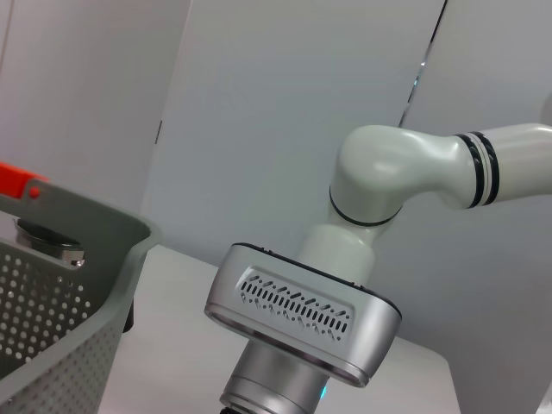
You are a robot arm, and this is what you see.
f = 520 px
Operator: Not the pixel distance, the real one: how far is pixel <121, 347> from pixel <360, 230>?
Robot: 0.323 metres.
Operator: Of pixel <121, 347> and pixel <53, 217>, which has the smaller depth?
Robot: Pixel <53, 217>.
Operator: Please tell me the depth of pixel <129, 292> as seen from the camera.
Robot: 0.367 metres.
